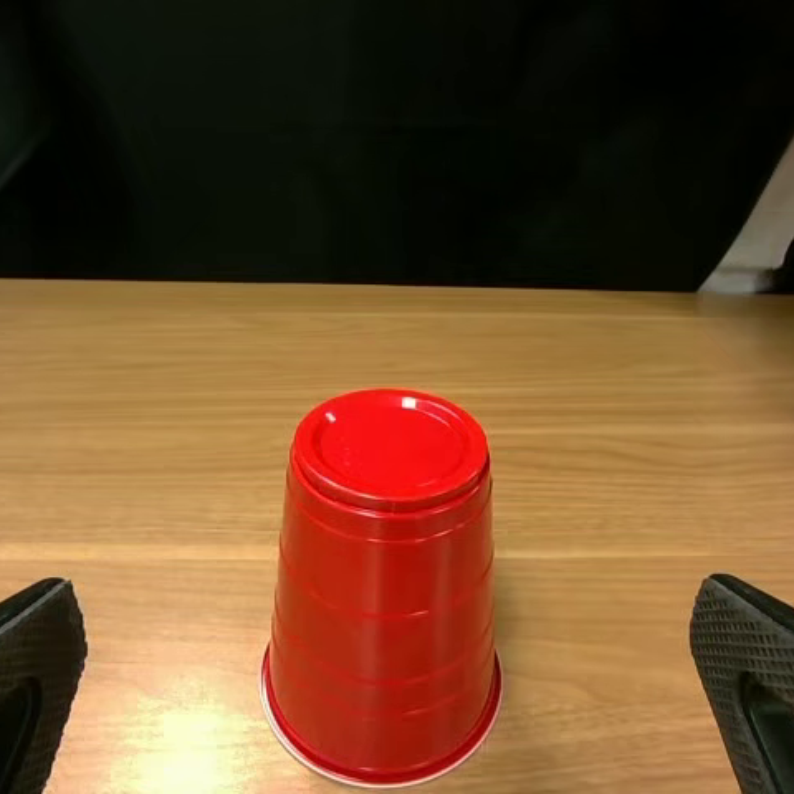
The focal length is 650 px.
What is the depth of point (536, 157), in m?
0.597
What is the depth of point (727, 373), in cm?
49.1
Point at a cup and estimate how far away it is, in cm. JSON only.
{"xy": [381, 669], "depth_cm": 20.2}
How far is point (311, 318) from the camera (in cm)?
54.8
